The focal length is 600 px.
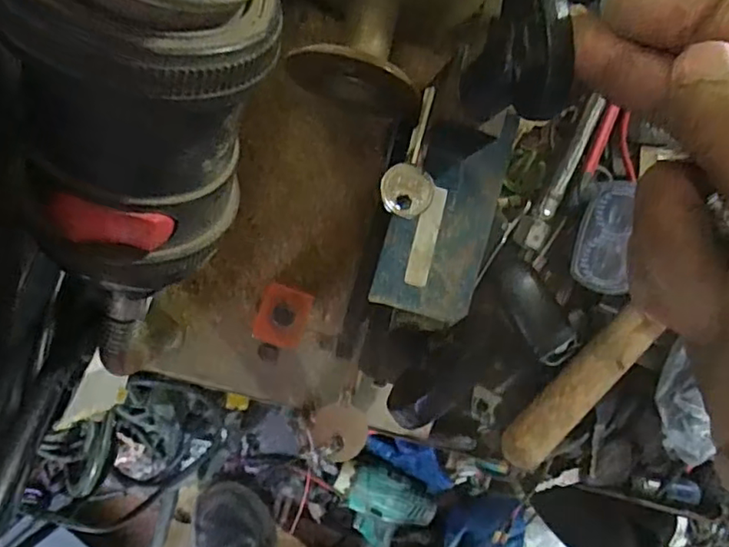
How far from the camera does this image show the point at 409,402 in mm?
320

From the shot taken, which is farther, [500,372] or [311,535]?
[311,535]

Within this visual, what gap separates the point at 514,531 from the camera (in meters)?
0.814

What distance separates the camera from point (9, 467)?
0.377 ft

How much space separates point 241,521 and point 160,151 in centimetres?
81.5

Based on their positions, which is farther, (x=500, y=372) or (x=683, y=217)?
(x=500, y=372)

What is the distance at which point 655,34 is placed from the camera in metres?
0.162

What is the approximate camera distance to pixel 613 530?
0.440 meters

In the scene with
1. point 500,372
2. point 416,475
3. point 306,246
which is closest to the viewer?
point 306,246

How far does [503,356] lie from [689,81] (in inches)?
9.29

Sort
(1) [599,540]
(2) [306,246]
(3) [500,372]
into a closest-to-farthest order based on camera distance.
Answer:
1. (2) [306,246]
2. (3) [500,372]
3. (1) [599,540]

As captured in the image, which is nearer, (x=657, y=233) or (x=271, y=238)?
(x=657, y=233)

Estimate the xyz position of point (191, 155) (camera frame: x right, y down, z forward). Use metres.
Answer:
(-0.028, -0.019, 0.097)

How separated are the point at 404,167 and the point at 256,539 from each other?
0.707 metres

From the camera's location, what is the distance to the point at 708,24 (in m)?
0.155

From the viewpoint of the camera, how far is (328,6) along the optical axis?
0.252 meters

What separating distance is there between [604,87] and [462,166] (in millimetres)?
102

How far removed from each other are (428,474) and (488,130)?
672 mm

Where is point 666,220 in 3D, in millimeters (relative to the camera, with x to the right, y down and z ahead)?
(81, -14, 163)

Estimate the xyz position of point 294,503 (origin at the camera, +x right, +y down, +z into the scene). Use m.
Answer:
(-0.097, 0.320, 0.841)

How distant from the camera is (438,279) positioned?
0.274 metres

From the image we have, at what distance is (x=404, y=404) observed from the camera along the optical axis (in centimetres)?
32.0
